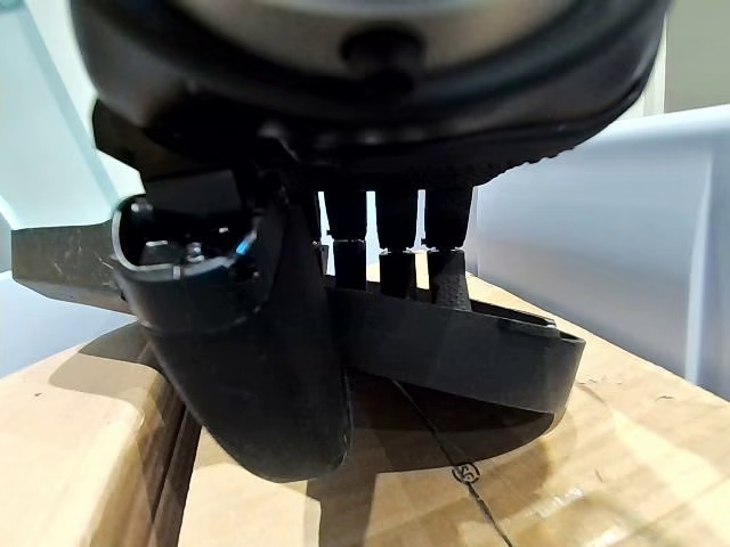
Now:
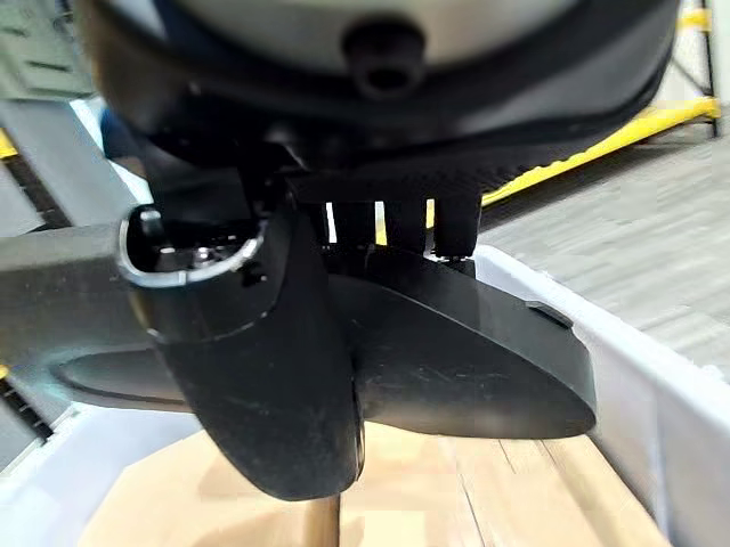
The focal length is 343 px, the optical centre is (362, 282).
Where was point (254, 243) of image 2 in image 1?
moved
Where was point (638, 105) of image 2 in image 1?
on the gripper
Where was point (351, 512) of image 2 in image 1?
hidden
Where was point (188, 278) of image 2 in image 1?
moved
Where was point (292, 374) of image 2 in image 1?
on the gripper
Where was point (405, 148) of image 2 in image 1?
on the gripper
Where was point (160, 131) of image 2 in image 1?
on the gripper
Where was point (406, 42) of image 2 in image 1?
on the gripper
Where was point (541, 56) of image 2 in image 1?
on the gripper
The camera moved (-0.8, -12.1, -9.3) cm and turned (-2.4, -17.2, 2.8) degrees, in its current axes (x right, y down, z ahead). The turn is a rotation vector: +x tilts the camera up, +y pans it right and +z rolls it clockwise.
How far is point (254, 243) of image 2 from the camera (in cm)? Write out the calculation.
Same point in image 1: it moved, so can't triangulate
Depth by eye: about 6.1 cm
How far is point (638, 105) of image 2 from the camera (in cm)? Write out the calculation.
Same point in image 1: it moves with the camera, so can't triangulate
Depth by eye: about 5.6 cm
